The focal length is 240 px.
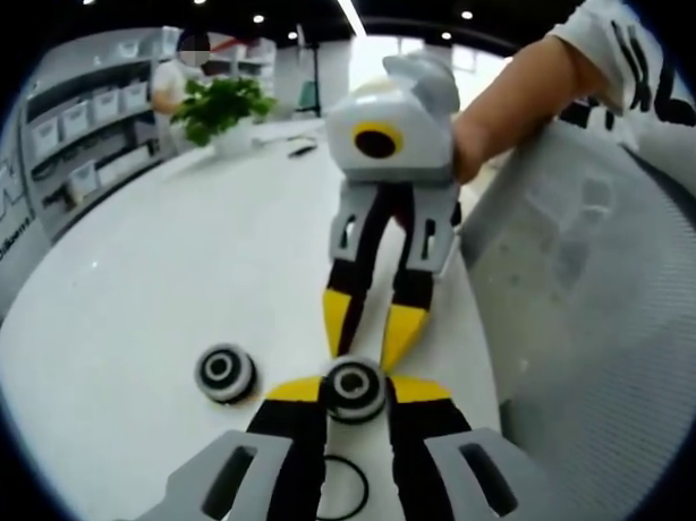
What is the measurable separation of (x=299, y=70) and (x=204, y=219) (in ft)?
15.42

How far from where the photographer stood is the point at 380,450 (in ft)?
0.35

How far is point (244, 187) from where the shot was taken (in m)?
0.43

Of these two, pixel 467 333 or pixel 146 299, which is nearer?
pixel 467 333

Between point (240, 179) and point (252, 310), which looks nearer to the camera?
point (252, 310)

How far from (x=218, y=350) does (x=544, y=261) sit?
280mm

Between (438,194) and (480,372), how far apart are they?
128 millimetres

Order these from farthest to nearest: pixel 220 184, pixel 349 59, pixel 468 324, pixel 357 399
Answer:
pixel 349 59
pixel 220 184
pixel 468 324
pixel 357 399

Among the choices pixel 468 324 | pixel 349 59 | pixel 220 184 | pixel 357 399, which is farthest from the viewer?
pixel 349 59

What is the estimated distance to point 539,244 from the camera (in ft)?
0.59

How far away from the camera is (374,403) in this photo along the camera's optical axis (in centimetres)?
11.6

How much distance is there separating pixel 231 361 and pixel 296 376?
44 mm

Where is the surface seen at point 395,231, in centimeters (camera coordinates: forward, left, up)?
(28.6, -5.7, 3.5)

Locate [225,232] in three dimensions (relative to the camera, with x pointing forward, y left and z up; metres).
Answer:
(0.294, 0.166, 0.038)

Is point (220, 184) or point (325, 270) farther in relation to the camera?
point (220, 184)

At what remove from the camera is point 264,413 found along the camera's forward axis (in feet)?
0.22

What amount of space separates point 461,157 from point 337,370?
0.606ft

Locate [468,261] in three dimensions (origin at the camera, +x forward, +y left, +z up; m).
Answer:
(0.272, -0.149, 0.000)

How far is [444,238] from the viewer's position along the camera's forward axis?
0.14 meters

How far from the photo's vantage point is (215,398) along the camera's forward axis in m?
0.11

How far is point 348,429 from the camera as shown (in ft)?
0.38

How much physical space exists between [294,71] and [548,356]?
16.528 feet

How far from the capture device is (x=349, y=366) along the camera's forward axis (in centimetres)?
13.3
